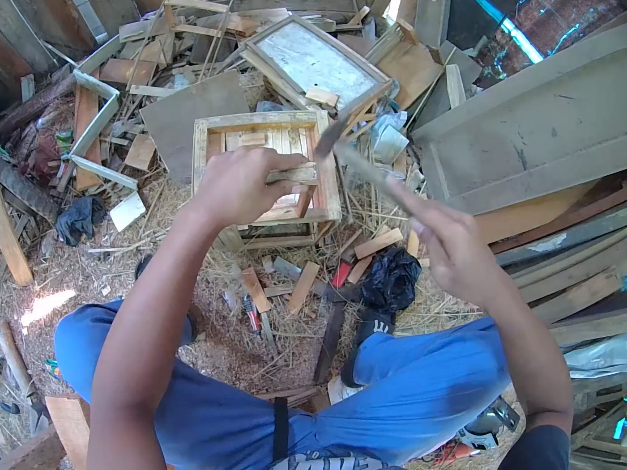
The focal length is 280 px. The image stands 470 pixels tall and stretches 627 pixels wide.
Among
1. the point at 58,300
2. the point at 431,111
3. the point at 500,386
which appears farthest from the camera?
the point at 431,111

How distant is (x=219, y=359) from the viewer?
70.0cm

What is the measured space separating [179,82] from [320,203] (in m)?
0.773

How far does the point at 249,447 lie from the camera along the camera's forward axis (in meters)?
0.336

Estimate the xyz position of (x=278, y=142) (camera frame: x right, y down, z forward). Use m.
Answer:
(-0.073, -0.202, 0.577)

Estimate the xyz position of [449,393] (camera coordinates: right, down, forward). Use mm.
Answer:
(236, 259, 368)

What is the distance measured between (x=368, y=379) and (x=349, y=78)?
76.9 centimetres

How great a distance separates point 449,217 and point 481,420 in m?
0.778

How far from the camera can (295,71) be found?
0.643 meters

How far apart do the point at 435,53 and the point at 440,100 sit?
251 mm

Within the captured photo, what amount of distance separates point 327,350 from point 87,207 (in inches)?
34.72

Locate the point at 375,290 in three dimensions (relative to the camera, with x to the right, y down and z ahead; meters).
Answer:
(0.158, 0.140, 0.680)

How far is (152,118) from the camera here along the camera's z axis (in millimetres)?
629

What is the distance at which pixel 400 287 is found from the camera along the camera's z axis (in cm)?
76.3

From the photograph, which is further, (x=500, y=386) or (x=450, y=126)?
(x=450, y=126)

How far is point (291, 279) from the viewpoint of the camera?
2.438ft

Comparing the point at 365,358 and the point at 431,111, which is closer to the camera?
the point at 365,358

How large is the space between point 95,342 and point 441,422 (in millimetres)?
526

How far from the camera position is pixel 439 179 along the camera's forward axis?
2.767ft

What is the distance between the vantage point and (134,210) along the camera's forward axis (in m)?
0.739

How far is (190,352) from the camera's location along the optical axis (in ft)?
2.237

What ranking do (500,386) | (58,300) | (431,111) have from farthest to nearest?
1. (431,111)
2. (58,300)
3. (500,386)

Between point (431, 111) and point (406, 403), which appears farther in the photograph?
point (431, 111)
